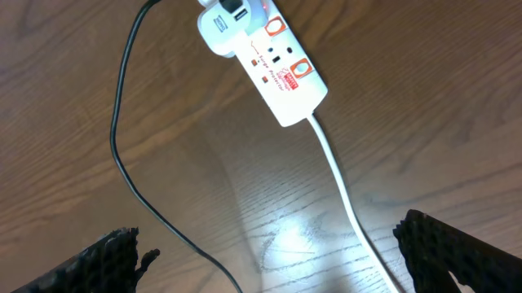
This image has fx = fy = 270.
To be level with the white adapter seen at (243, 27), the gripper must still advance 8.3 inches.
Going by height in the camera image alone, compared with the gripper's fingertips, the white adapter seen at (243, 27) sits higher.
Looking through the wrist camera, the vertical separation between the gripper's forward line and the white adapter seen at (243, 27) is 2.7 inches up.
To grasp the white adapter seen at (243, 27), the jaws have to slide left.
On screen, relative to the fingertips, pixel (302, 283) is lower.
